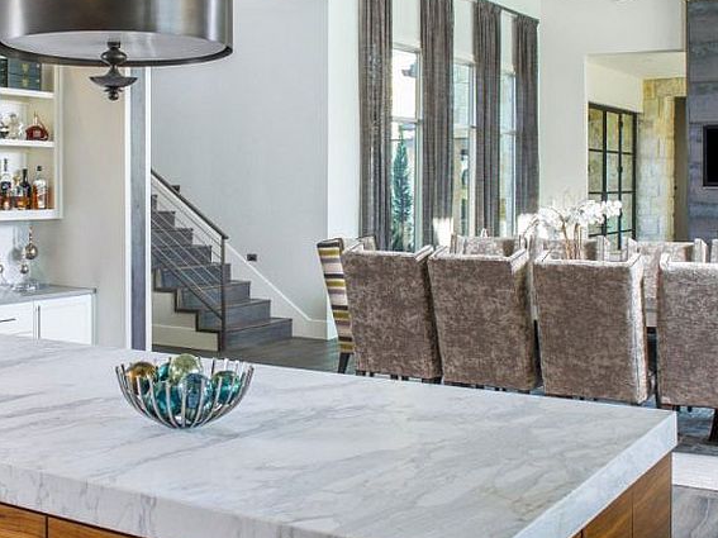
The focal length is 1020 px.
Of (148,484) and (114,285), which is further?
(114,285)

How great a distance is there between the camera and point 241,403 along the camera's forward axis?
2573mm

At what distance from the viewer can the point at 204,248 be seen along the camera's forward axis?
351 inches

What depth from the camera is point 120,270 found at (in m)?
5.76

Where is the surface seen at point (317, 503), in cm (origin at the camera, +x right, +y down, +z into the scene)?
(-8, 40, 182)

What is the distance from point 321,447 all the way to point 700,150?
9.34 meters

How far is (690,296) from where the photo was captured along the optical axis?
5.07 metres

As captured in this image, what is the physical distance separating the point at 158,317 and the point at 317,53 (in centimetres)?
267

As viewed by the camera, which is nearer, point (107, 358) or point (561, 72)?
point (107, 358)

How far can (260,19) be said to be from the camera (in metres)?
9.00

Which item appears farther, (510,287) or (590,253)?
(590,253)

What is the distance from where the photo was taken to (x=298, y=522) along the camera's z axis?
5.59 ft

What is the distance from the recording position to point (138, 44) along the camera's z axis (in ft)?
7.18

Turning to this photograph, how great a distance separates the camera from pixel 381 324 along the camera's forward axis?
5.94m

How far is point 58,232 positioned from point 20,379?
10.7 ft

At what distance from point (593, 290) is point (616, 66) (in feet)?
30.7

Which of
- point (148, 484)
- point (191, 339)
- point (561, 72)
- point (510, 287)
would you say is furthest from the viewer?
point (561, 72)

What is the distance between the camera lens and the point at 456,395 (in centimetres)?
280

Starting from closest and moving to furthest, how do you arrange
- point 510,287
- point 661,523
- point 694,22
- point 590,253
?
point 661,523
point 510,287
point 590,253
point 694,22

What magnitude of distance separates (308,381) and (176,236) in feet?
20.2

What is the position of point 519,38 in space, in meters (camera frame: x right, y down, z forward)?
(1.91, -2.78, 12.54)

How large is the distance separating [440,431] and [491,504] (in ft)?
1.75

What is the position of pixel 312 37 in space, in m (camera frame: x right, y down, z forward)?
(-0.40, -2.00, 8.73)
